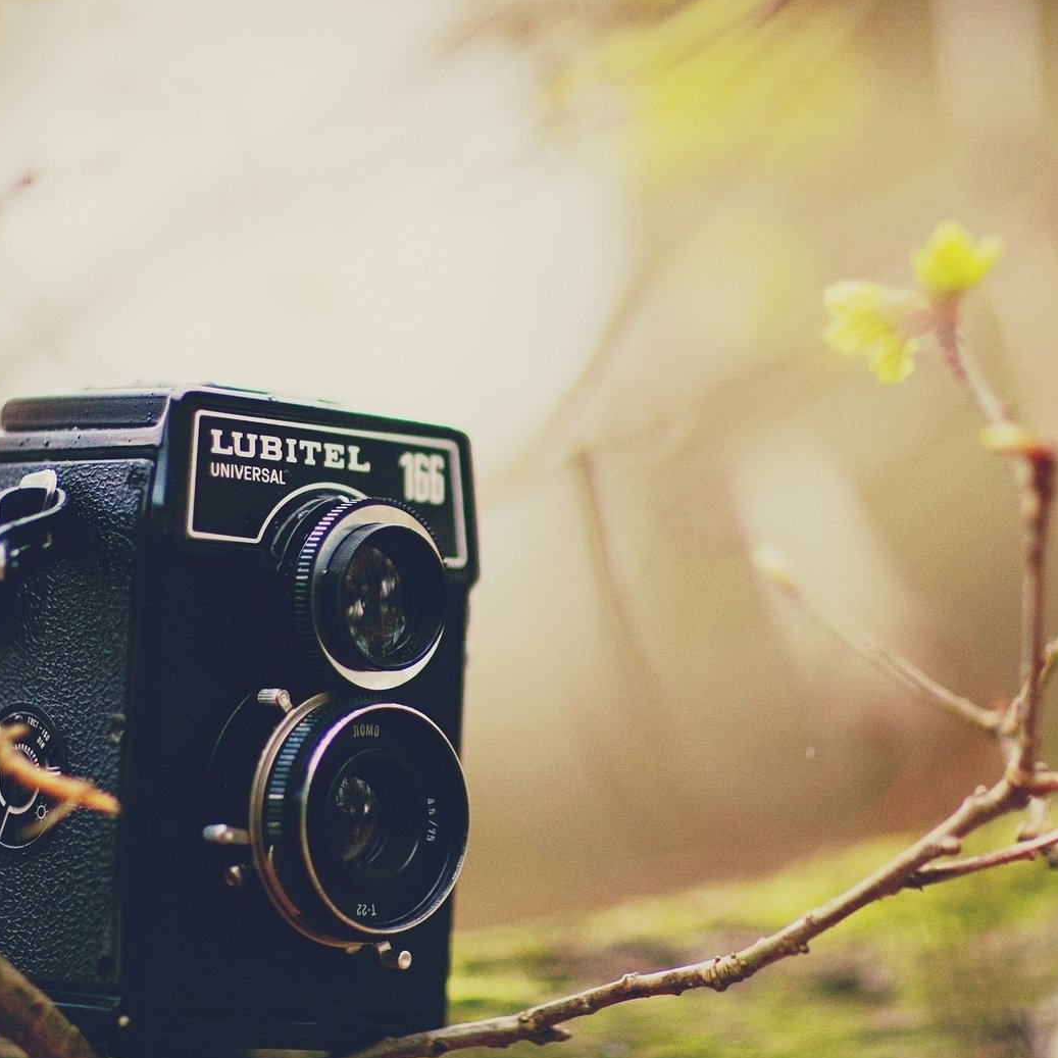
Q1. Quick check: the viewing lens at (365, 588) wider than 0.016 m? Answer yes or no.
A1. Yes.

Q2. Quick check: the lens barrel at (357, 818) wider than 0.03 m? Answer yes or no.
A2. Yes.

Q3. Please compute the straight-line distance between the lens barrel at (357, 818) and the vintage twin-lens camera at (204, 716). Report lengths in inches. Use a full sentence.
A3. Between the lens barrel at (357, 818) and the vintage twin-lens camera at (204, 716), the distance is 1.4 in.

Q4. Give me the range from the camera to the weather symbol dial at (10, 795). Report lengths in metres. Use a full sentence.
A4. The weather symbol dial at (10, 795) sits 0.401 m from the camera.

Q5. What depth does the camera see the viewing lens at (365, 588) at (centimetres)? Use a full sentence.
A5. The viewing lens at (365, 588) has a depth from the camera of 40.5 cm.

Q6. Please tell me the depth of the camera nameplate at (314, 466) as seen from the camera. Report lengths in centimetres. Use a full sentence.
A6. Looking through the camera, the camera nameplate at (314, 466) is about 42.1 cm away.

